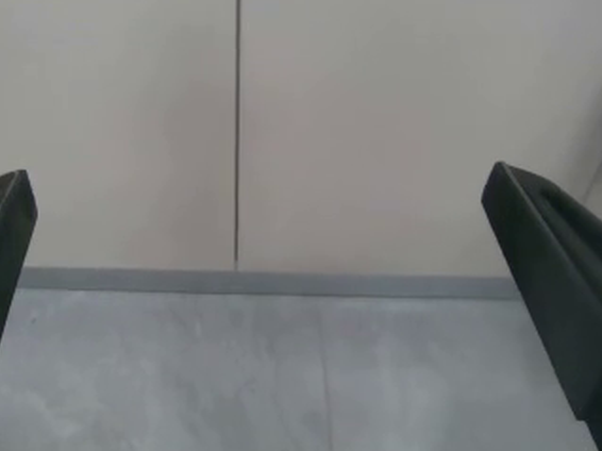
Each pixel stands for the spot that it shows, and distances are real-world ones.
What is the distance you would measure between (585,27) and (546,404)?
504mm

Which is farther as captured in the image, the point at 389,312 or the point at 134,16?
the point at 389,312

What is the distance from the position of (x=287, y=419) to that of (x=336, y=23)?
0.51 meters

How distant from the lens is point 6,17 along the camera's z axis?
1.772 ft

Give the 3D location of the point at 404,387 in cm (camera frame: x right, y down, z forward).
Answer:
(13.8, 22.2, 87.4)

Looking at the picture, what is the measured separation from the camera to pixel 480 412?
859mm

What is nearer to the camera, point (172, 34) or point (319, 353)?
point (172, 34)

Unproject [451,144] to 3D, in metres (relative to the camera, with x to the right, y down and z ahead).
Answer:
(0.162, -0.089, 0.702)

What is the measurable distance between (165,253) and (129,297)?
173 millimetres

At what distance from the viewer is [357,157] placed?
70.6 centimetres

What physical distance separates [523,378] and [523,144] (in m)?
0.36

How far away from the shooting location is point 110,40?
56.9 centimetres

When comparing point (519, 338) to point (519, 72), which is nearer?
point (519, 72)

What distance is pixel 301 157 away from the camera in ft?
2.29

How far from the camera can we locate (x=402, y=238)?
0.81 metres

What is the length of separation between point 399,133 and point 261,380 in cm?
39.5

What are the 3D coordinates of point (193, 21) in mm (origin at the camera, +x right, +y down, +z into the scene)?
(-101, -190, 564)

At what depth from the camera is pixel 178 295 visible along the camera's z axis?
3.096 feet

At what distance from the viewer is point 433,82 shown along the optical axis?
2.097 feet

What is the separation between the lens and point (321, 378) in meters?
0.87

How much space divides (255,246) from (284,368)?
193 mm
